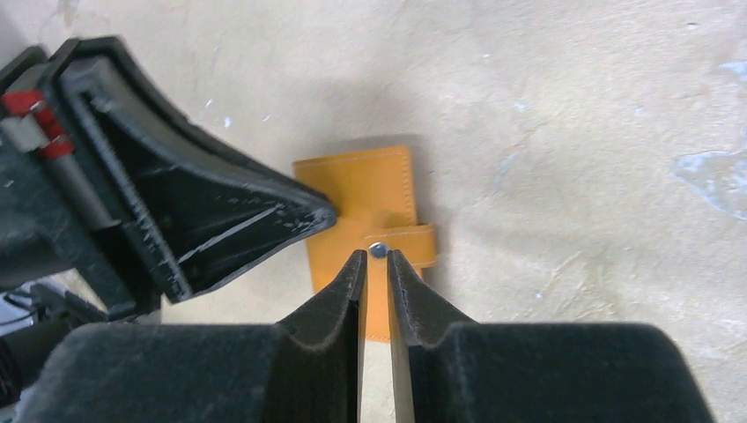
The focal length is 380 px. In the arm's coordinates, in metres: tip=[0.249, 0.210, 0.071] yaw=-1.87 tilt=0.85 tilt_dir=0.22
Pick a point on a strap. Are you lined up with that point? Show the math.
Strap: pixel (416, 246)
Spot straight below the gripper: (425, 232)
Gap right in the picture ≈ -0.004 m
Gap up in the picture ≈ -0.008 m
Picture right, in the arm's axes = (cos(yaw), sin(yaw)) = (cos(-1.87), sin(-1.87)) = (-0.295, -0.956)
Picture up, in the arm's axes = (-sin(yaw), cos(yaw)) = (0.956, -0.295)
Move = gap right · picture right + gap up · picture up = -0.004 · (-0.295, -0.956) + (-0.008) · (0.956, -0.295) = (-0.006, 0.006) m
Target = tip + move = (0.249, 0.210) + (-0.006, 0.006) = (0.243, 0.216) m
Length of the move = √((-0.006)² + 0.006²) = 0.008 m
Lined up (within 0.02 m)? 0.008 < 0.02, so yes
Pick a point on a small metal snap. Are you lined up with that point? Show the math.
Small metal snap: pixel (377, 249)
Spot straight below the gripper: (425, 232)
Gap right in the picture ≈ -0.025 m
Gap up in the picture ≈ -0.011 m
Picture right, in the arm's axes = (cos(yaw), sin(yaw)) = (cos(-1.87), sin(-1.87)) = (-0.295, -0.956)
Picture up, in the arm's axes = (-sin(yaw), cos(yaw)) = (0.956, -0.295)
Move = gap right · picture right + gap up · picture up = -0.025 · (-0.295, -0.956) + (-0.011) · (0.956, -0.295) = (-0.003, 0.027) m
Target = tip + move = (0.249, 0.210) + (-0.003, 0.027) = (0.246, 0.237) m
Length of the move = √((-0.003)² + 0.027²) = 0.027 m
Lined up (within 0.02 m)? 0.027 ≥ 0.02, so no
